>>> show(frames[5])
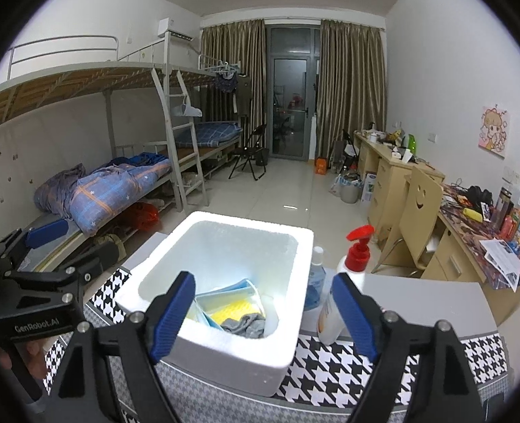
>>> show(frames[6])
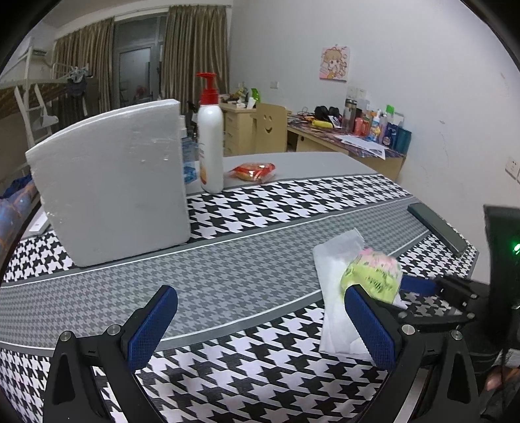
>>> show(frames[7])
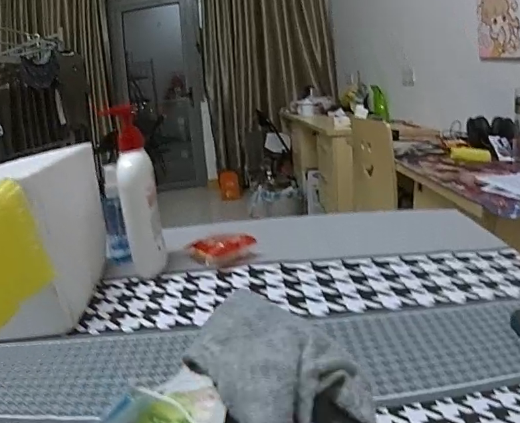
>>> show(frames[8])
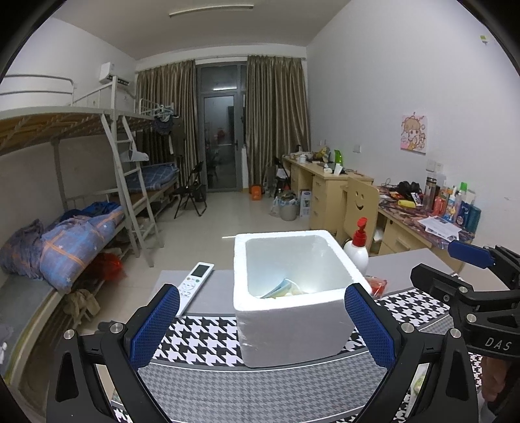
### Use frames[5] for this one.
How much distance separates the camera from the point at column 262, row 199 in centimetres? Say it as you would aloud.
Two hundred thirty-five centimetres.

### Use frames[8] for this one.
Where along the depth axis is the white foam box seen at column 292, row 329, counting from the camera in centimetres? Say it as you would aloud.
Twenty-two centimetres.

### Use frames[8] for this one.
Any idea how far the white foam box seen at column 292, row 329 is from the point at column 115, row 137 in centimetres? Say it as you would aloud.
One hundred ninety-four centimetres.

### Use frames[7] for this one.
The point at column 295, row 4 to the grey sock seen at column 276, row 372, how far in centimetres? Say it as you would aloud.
Four hundred four centimetres.

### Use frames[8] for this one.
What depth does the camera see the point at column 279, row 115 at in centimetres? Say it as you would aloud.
Three hundred twenty-eight centimetres.

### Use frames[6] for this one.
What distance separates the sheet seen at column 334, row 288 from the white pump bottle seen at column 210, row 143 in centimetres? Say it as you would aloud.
Twenty-five centimetres.

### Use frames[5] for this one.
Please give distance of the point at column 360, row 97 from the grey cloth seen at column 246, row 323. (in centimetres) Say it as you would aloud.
Three hundred sixty-seven centimetres.

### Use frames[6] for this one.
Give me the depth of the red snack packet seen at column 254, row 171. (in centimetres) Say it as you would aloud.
Thirty-seven centimetres.

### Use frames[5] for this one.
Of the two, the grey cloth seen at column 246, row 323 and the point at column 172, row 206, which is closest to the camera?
The grey cloth seen at column 246, row 323.

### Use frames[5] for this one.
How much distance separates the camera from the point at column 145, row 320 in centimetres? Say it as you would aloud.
Seven centimetres.

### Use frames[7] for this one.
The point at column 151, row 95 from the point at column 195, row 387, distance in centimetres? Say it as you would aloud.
Four hundred centimetres.

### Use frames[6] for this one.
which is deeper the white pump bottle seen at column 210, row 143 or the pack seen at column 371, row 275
The white pump bottle.

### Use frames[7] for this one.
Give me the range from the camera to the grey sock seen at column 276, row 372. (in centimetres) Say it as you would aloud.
Ten centimetres.

